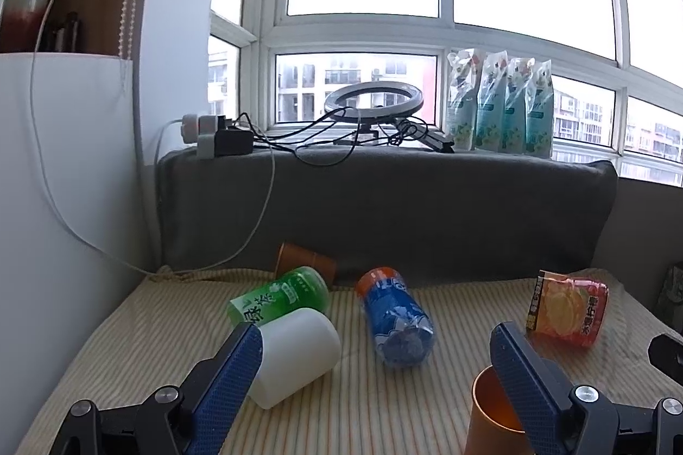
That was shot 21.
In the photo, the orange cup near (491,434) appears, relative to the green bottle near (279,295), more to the right.
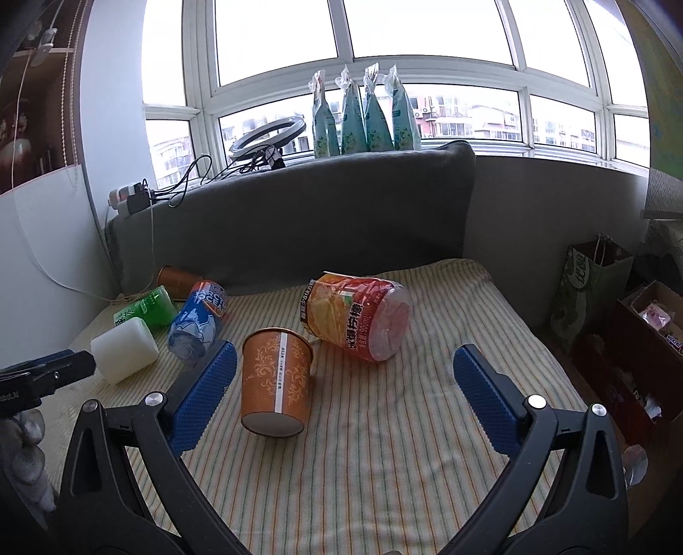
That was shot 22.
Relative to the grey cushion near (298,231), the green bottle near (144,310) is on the left in the image.
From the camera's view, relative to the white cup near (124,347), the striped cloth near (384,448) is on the right.
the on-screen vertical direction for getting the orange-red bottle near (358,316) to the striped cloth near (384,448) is down
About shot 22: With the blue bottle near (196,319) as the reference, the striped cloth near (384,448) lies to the right in the picture.
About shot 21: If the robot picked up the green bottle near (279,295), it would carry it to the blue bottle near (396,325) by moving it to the right in the frame.
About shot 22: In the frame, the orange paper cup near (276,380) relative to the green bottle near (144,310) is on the right.
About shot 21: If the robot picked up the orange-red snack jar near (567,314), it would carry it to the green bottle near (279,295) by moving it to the left in the frame.
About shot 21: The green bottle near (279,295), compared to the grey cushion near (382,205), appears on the left side in the image.
